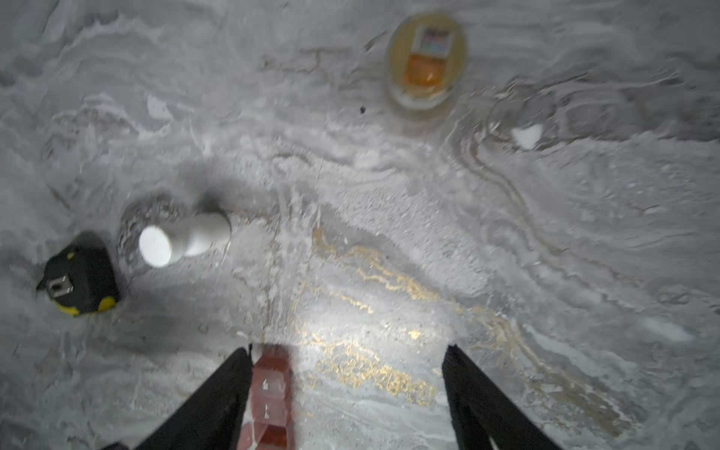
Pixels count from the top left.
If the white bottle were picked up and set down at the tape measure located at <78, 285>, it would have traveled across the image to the left.
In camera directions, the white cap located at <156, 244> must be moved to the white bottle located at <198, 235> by 1.8 cm right, 0.5 cm up and 2.7 cm forward.
